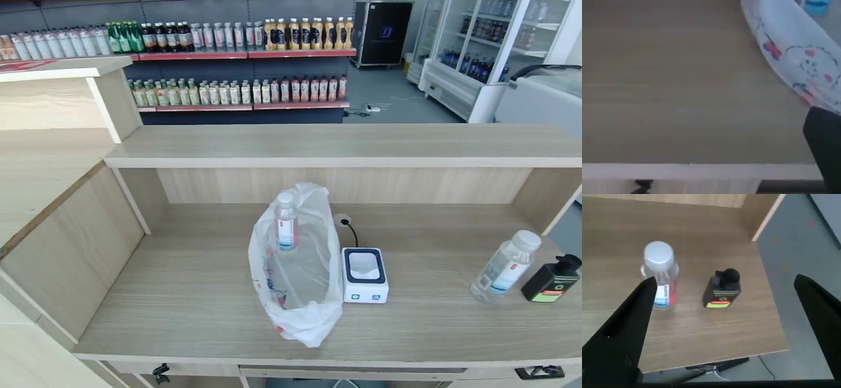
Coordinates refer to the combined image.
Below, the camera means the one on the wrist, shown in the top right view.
(1) Say how far the surface at 594,111 is from the surface at 625,115. Measure in millimetres. No need to be exact. Don't use digits.
Solution: Thirty-nine millimetres.
(2) For this image, is the camera closer to the surface at 610,162 or not, when compared with the surface at 769,144? Answer yes or no.
Solution: Yes.
(3) What distance is the surface at 758,183 from the camera at? Measure in millimetres. No need to be exact. Don't use digits.
Solution: Five hundred five millimetres.
(4) Quick one: depth of the surface at 594,111? Measure in millimetres. No need to be exact. Don't use digits.
Solution: Four hundred sixty-five millimetres.
(5) Looking at this photo, would you say the surface at 750,34 is nearer to the camera than the surface at 622,175? Answer yes or no.
Solution: No.
(6) Let me know the depth of the surface at 625,115. Measure in millimetres. No need to be exact. Don't use digits.
Solution: Four hundred seventy-one millimetres.
(7) Please compute the straight-line distance between the surface at 758,183 and the surface at 610,162. Measure in millimetres. No need to be exact. Don't use digits.
Solution: One hundred ninety-two millimetres.
